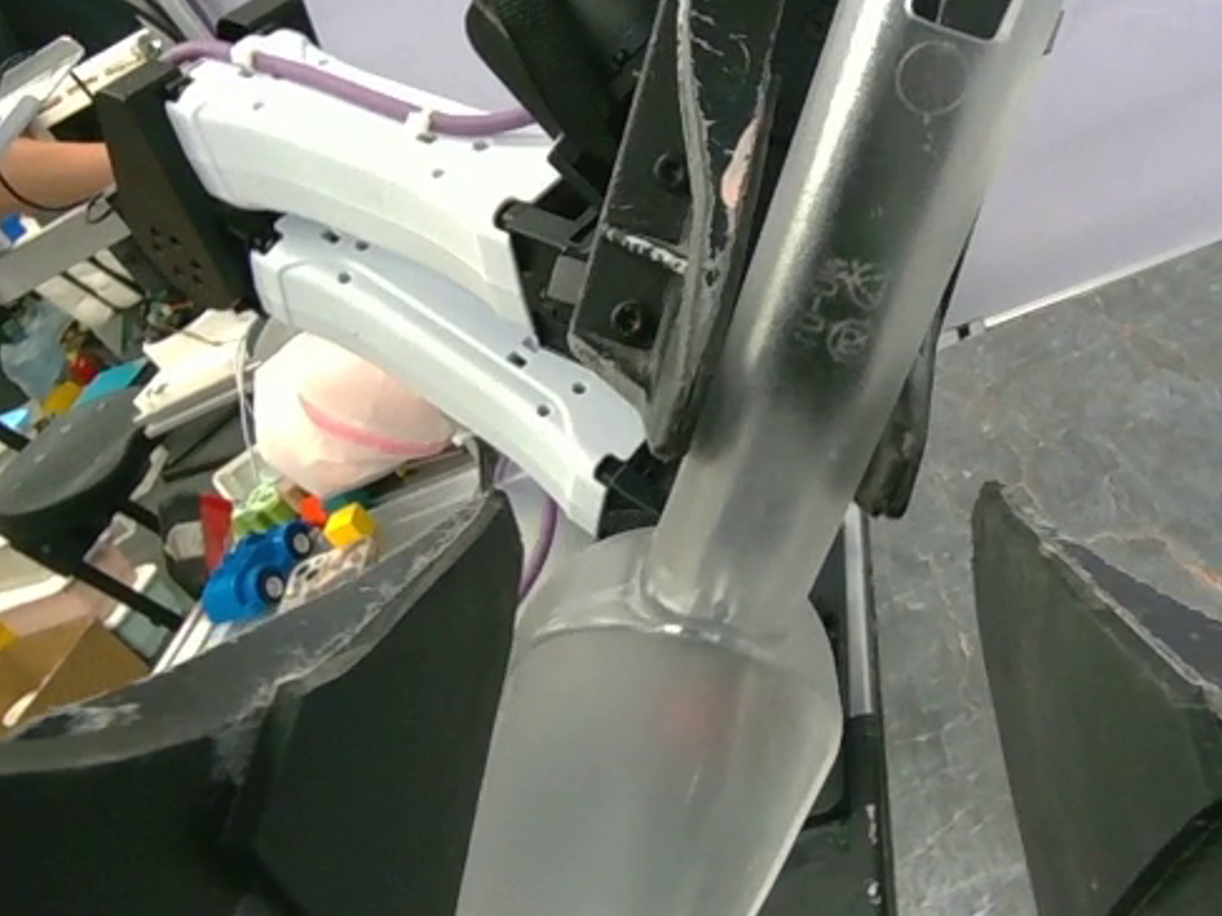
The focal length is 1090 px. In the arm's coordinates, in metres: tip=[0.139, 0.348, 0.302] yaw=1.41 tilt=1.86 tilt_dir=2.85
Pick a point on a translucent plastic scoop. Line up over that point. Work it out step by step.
Translucent plastic scoop: pixel (668, 729)
Going straight down, the gripper lands at: (743, 514)
Gap right in the image ≈ -0.025 m
Gap up in the image ≈ -0.006 m
Image right, in the arm's axes = (cos(yaw), sin(yaw)) = (cos(1.41), sin(1.41)) = (0.160, 0.987)
Image up, in the arm's axes = (-sin(yaw), cos(yaw)) = (-0.987, 0.160)
Move = gap right × image right + gap up × image up = -0.025 × (0.160, 0.987) + (-0.006) × (-0.987, 0.160) = (0.002, -0.026) m
New position = tip + move = (0.139, 0.348) + (0.002, -0.026) = (0.141, 0.322) m
Distance to move = √(0.002² + (-0.026)²) = 0.026 m
Already lined up (within 0.02 m)? 0.026 ≥ 0.02, so no
